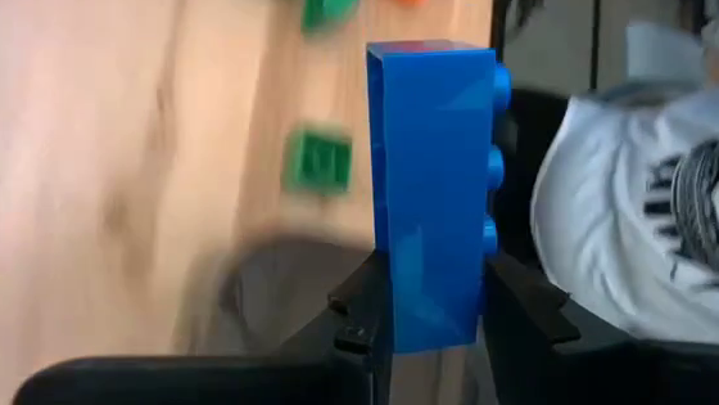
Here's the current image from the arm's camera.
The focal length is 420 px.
Towing the blue block at (438, 80) and the green block at (319, 162) away from the lens together, is the blue block at (438, 80) the trailing one?
A. no
B. yes
B
From the camera's view, is the claim 'the blue block at (438, 80) is not right of the green block at (319, 162)' mistaken?
A. yes
B. no
A
Applying a synthetic depth-of-field filter focused right near the lens, which would lose less detail, the blue block at (438, 80) or the green block at (319, 162)?
A. the green block
B. the blue block
B
If a cursor moved straight across the picture from right to left, would it pass the green block at (319, 162) before the blue block at (438, 80)?
A. yes
B. no
B
